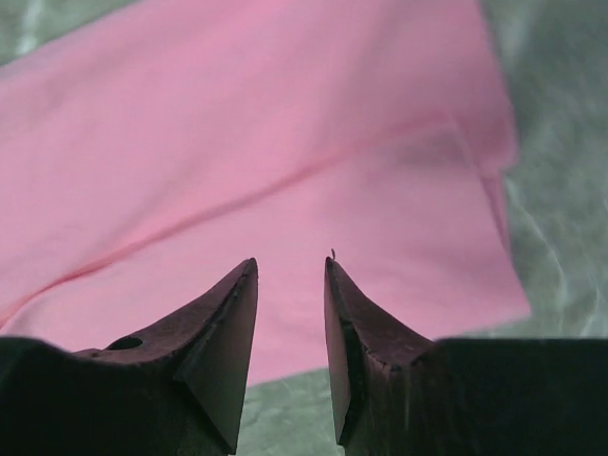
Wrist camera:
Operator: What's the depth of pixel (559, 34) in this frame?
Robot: 175 millimetres
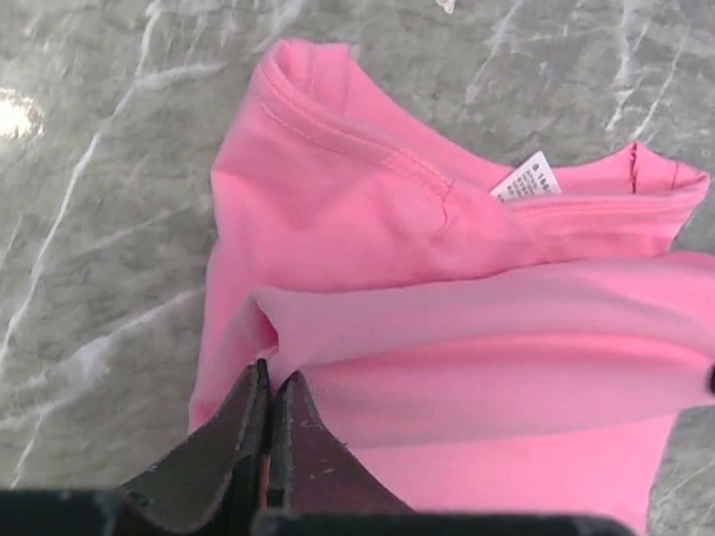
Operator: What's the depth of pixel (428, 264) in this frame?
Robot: 251 millimetres
